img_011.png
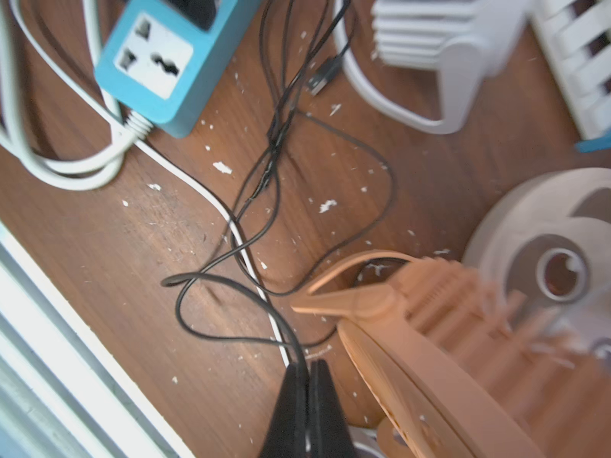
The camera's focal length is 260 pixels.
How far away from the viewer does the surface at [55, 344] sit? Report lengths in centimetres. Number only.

18.0

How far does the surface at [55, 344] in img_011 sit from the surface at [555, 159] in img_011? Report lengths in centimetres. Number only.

42.4

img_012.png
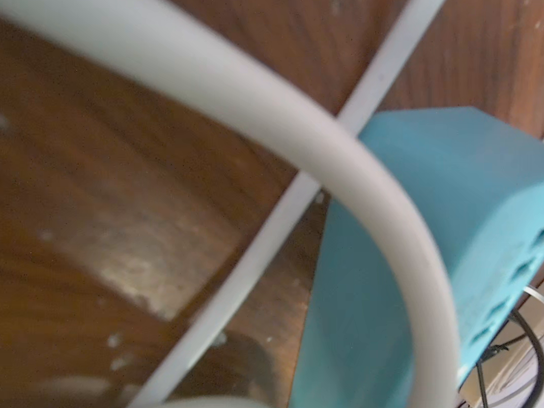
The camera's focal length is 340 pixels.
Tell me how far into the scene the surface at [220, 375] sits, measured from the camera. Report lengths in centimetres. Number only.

8.5

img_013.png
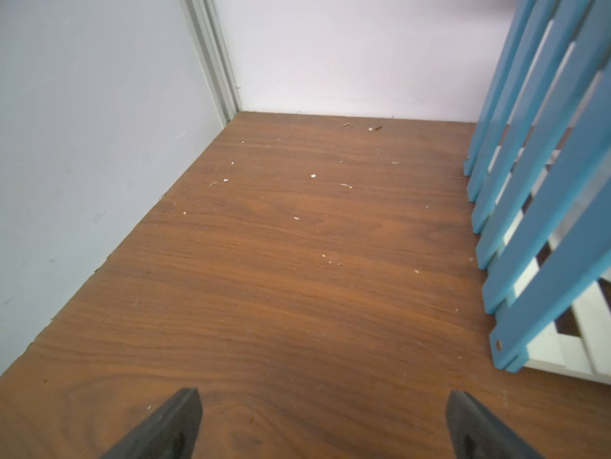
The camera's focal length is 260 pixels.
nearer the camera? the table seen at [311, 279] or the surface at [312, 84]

table seen at [311, 279]

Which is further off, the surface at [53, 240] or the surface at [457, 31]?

surface at [457, 31]

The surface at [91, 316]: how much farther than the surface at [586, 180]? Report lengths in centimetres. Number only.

11.5

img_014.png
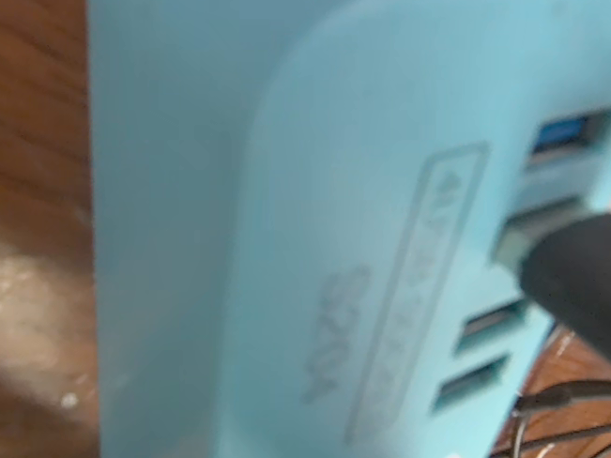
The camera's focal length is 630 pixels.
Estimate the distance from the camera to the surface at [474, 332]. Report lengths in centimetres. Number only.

8.1

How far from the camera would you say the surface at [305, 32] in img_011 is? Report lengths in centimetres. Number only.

19.0

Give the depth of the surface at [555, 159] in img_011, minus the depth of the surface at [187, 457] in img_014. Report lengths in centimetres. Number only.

16.3

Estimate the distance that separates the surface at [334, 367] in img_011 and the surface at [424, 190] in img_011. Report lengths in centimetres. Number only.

15.5

